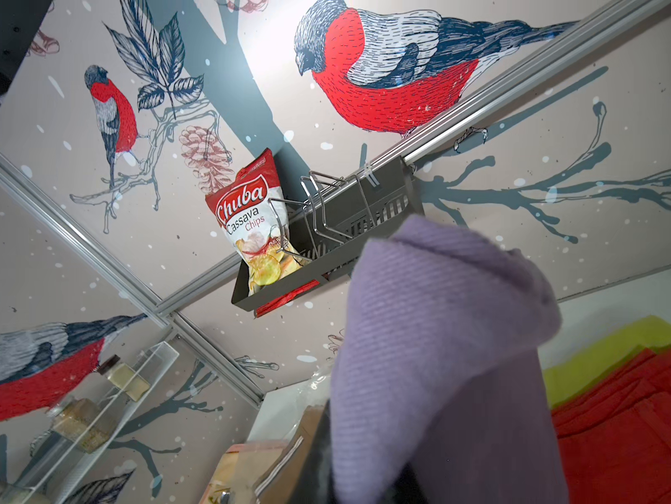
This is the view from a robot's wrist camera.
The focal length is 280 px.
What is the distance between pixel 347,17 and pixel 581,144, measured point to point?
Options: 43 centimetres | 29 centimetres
43 centimetres
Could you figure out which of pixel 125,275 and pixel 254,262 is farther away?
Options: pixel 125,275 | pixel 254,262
pixel 125,275
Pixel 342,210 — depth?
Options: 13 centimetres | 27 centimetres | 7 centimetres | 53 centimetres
53 centimetres
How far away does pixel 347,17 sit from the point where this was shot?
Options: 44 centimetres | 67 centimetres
44 centimetres
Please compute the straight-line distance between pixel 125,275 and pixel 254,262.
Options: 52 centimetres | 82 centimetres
52 centimetres
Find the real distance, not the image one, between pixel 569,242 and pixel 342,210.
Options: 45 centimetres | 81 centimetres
45 centimetres
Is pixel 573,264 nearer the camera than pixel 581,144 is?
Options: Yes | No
No
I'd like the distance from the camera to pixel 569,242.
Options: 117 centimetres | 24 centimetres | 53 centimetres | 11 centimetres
53 centimetres
